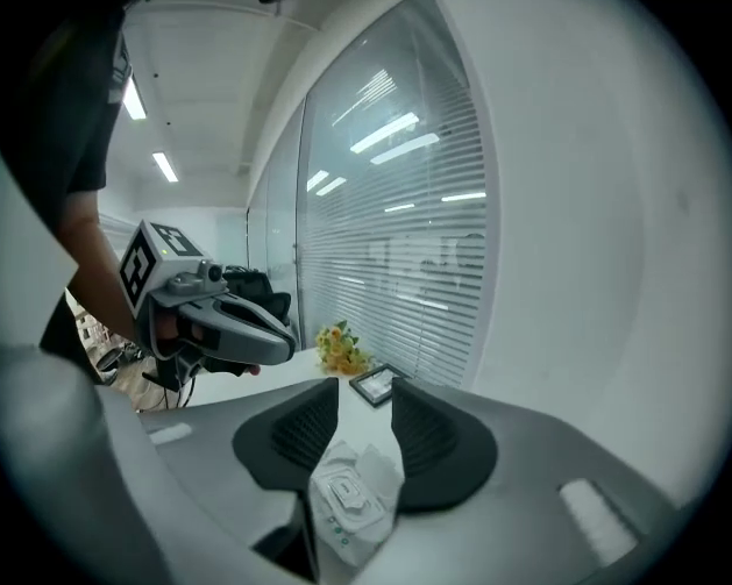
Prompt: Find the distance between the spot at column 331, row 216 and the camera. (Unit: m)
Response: 0.817

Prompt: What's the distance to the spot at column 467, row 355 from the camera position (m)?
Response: 0.412

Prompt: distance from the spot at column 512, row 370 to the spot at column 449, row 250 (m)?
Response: 0.326

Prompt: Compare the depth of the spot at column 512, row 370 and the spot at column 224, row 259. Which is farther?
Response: spot at column 224, row 259

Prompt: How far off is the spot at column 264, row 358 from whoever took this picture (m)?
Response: 0.135

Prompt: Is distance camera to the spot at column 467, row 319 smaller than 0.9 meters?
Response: Yes

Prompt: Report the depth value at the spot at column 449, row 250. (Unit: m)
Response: 0.422

